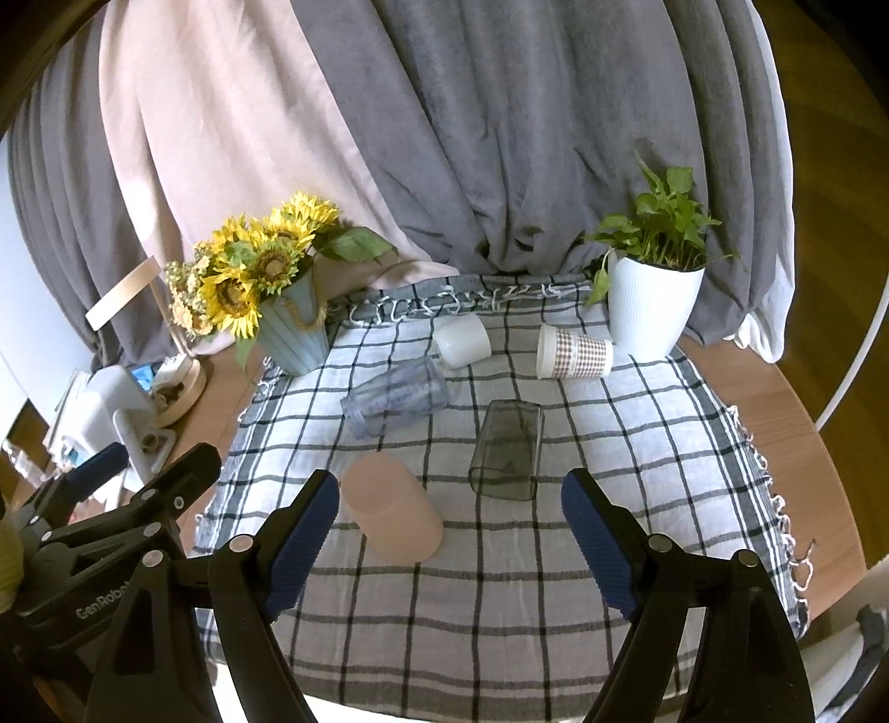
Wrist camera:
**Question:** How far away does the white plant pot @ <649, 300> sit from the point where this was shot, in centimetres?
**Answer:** The white plant pot @ <649, 300> sits about 37.2 cm away.

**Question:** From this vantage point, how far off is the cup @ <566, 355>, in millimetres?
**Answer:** It's 404 mm away.

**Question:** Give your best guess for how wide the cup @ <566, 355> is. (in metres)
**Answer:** Roughly 0.055 m.

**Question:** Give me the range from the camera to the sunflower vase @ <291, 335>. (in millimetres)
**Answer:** 478 mm, roughly.

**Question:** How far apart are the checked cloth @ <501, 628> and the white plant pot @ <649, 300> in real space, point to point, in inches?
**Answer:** Roughly 15.9 in in a straight line.

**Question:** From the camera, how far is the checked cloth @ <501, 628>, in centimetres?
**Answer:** Roughly 24.1 cm.

